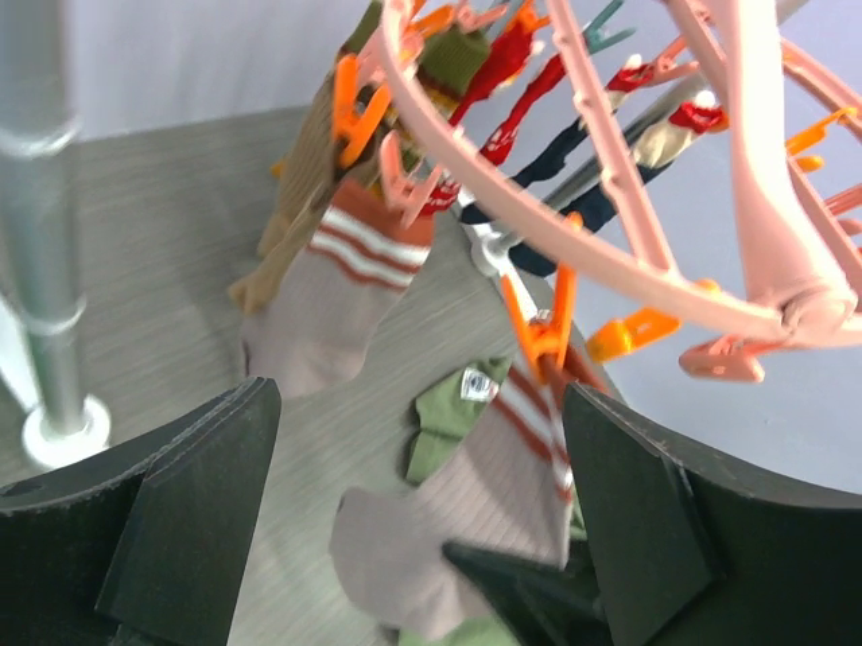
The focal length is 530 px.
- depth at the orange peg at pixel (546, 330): 0.242 meters.
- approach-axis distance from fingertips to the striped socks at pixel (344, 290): 0.159 meters.
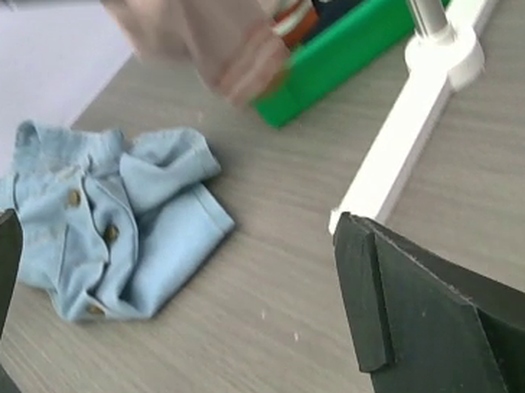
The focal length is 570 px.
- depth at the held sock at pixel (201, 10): 0.383 meters.
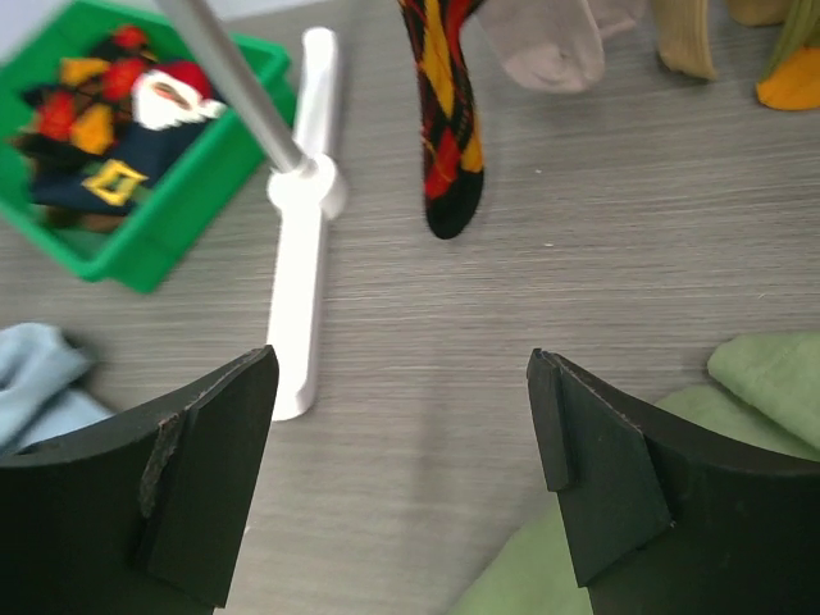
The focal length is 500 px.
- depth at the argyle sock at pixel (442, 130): 0.261 meters.
